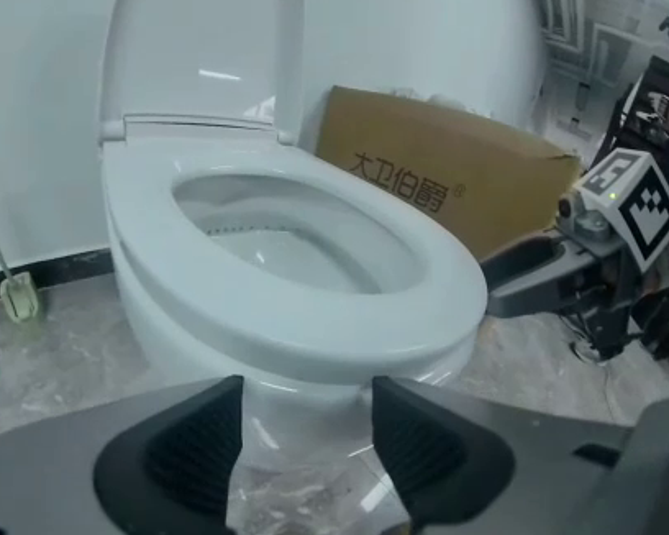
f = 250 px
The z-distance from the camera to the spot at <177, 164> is 21.0 cm.
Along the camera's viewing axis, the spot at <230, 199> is 38.4 cm out.
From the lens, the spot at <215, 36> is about 32.5 cm away.
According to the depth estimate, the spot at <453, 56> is 110.8 cm from the camera.
